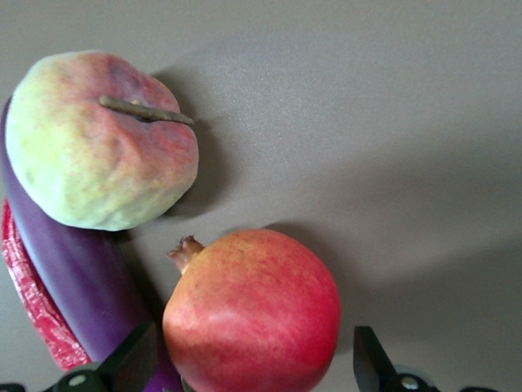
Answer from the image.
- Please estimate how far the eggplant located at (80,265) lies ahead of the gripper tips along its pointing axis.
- 1.2 centimeters
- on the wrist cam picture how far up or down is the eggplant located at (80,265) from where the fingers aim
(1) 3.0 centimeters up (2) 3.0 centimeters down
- (1) 3.0 centimeters up
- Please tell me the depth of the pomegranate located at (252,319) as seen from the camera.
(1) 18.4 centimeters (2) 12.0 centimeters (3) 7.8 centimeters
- (2) 12.0 centimeters
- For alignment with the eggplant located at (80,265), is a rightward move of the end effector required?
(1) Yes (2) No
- (2) No
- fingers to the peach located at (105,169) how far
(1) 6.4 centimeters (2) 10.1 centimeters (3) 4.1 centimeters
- (2) 10.1 centimeters
